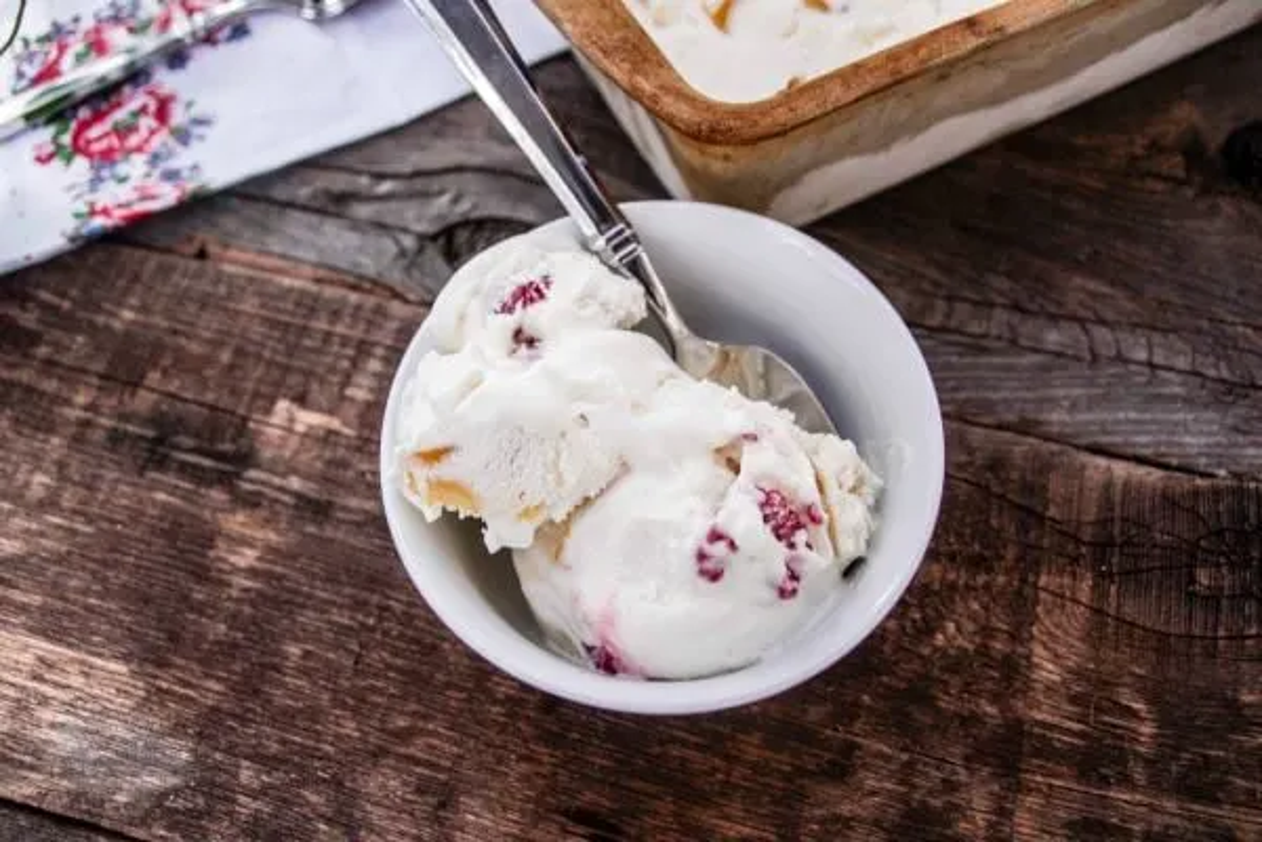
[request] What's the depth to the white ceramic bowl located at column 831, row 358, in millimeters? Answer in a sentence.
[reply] The white ceramic bowl located at column 831, row 358 lies at roughly 537 mm from the camera.
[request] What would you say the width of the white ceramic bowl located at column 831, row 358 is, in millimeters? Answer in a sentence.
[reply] The span of the white ceramic bowl located at column 831, row 358 from edge to edge is 122 mm.
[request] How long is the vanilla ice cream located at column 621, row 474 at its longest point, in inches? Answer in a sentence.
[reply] The estimate for the length of the vanilla ice cream located at column 621, row 474 is 4.1 in.
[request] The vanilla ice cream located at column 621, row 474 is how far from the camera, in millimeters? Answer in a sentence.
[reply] The vanilla ice cream located at column 621, row 474 appears at a camera distance of 500 mm.
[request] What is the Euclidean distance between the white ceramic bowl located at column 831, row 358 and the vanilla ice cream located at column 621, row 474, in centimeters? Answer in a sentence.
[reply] From the white ceramic bowl located at column 831, row 358 to the vanilla ice cream located at column 621, row 474 it is 6.7 cm.
